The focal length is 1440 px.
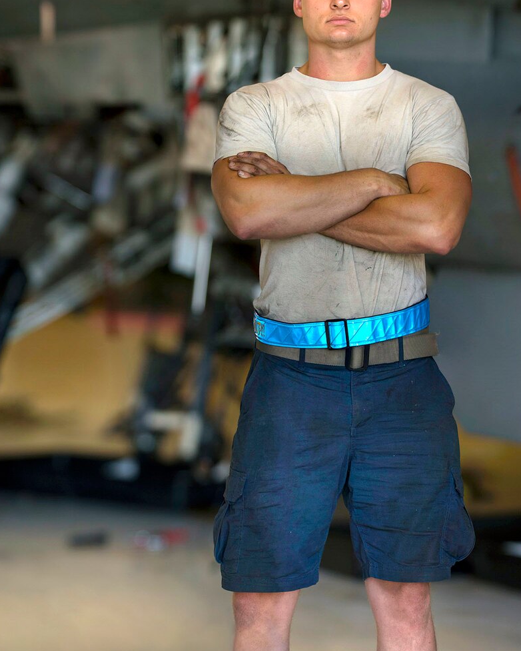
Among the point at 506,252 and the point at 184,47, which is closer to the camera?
the point at 506,252

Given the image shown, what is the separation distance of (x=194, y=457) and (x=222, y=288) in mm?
942

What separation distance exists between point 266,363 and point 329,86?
547 mm

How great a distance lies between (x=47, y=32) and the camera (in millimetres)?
7295

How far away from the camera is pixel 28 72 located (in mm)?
7585

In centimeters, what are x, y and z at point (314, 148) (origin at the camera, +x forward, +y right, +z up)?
(281, 11, 34)

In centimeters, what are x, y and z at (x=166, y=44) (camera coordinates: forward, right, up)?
(674, -42, 128)

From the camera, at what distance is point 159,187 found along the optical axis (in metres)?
9.08

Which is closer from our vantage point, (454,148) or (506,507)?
(454,148)

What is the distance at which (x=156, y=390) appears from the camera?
886cm

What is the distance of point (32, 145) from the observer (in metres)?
8.25

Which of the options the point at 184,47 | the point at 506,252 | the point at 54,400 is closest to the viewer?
the point at 506,252

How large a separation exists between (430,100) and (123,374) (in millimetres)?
12323

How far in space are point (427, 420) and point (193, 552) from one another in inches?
156

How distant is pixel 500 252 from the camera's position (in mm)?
5387

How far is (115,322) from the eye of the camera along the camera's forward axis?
18.1 meters

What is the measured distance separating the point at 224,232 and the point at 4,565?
1.88m

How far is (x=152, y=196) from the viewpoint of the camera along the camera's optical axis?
914 centimetres

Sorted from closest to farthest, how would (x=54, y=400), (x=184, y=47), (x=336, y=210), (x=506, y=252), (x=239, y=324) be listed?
1. (x=336, y=210)
2. (x=506, y=252)
3. (x=184, y=47)
4. (x=239, y=324)
5. (x=54, y=400)

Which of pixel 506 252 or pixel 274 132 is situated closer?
pixel 274 132

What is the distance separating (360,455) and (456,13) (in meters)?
3.14

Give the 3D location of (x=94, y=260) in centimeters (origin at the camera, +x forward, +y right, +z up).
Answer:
(936, -106, 41)

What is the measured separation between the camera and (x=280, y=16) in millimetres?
6075
